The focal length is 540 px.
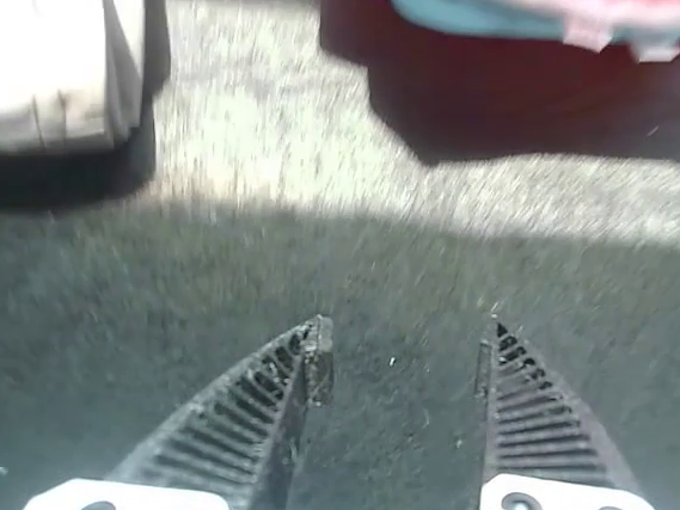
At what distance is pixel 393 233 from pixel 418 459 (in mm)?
76

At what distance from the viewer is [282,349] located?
12.1 centimetres

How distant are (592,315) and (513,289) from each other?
0.032 metres

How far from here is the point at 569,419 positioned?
0.097 metres

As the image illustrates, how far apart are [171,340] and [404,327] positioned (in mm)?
76

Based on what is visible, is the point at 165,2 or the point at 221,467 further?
the point at 165,2

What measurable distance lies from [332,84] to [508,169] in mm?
73

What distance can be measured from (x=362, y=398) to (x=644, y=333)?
0.358ft

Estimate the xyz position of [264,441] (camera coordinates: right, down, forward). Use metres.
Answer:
(-0.013, 0.032, 0.095)

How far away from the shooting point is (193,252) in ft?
0.588

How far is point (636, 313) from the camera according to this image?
20.2cm

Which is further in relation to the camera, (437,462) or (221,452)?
(437,462)

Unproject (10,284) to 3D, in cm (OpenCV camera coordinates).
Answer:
(-10.1, 0.9, 16.8)

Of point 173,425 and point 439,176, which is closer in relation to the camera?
point 173,425

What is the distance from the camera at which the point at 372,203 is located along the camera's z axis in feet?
0.635

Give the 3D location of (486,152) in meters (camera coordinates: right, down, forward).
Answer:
(0.056, -0.039, 0.205)

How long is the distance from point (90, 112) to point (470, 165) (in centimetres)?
13.4

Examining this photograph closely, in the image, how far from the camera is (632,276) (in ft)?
0.672

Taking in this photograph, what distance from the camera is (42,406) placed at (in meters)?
0.163

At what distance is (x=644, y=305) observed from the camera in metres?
0.203

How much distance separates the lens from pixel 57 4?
18.9cm
